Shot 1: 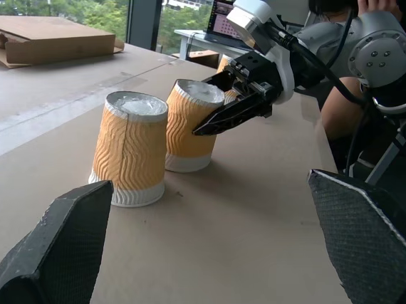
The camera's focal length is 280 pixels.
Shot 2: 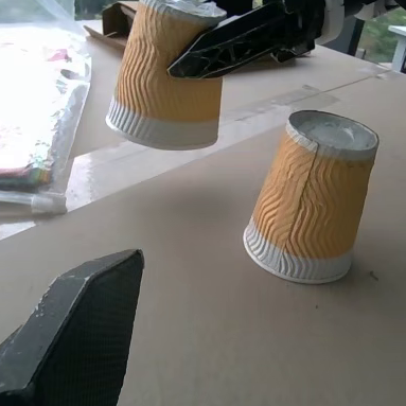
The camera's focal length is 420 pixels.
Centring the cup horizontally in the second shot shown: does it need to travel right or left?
left
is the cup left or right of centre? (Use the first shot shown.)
left
